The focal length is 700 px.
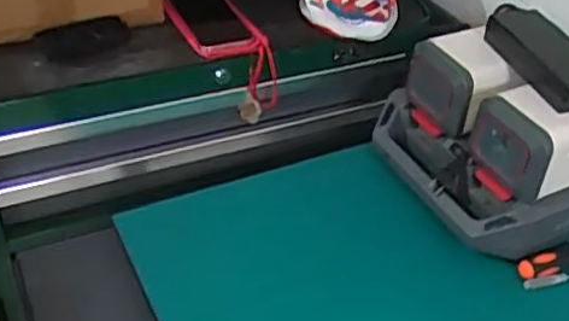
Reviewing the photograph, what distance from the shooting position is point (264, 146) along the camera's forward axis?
0.997 m

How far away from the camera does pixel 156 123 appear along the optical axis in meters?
0.887

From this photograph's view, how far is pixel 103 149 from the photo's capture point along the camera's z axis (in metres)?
0.867

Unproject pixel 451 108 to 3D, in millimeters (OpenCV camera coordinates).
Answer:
(208, -65, 862)

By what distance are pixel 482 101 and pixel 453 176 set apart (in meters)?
0.096

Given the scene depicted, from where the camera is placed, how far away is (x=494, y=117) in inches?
31.27

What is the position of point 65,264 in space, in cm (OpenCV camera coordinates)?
(-28.1, 13.4, 90.5)

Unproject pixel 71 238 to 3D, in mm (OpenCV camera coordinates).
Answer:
(-268, 98, 889)

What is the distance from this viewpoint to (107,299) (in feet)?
3.126

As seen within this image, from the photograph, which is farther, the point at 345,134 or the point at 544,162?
the point at 345,134

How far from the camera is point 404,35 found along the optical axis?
3.210ft

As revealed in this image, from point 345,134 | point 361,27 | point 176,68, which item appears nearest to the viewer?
point 176,68

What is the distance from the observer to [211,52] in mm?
862

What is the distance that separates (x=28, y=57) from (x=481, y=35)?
1.833ft

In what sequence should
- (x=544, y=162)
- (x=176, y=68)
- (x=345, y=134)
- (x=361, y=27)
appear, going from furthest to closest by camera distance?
(x=345, y=134) → (x=361, y=27) → (x=176, y=68) → (x=544, y=162)

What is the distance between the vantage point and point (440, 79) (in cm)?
86.3

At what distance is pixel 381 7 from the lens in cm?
91.2

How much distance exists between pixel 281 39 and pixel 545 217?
1.310 ft

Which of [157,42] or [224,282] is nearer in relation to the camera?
[157,42]

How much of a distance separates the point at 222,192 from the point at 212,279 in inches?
5.47

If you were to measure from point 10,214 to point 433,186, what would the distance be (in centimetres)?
53.3

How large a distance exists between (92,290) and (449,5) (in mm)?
690

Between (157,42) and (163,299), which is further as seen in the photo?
(163,299)
